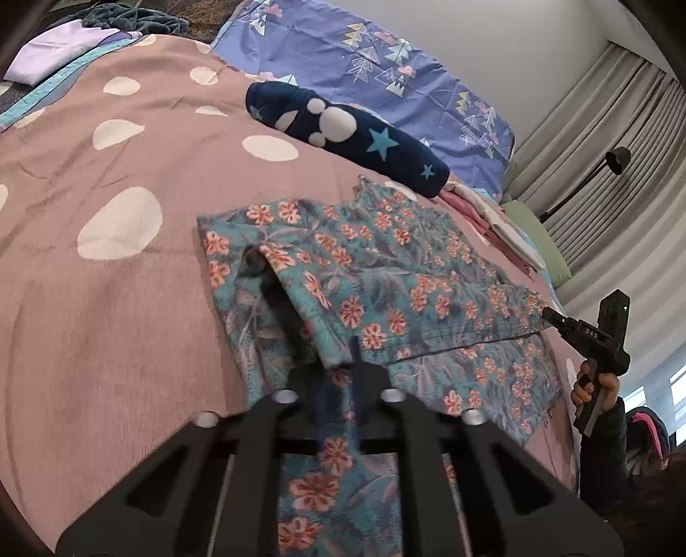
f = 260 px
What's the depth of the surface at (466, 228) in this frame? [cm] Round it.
Approx. 41 centimeters
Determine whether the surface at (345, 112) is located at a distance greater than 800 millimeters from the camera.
No
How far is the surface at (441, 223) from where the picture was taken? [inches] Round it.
Approx. 14 inches
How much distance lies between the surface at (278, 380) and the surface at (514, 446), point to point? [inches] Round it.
Approx. 4 inches
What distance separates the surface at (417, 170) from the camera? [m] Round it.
Approx. 0.41 meters
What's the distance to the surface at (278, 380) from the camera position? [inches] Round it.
Approx. 5 inches
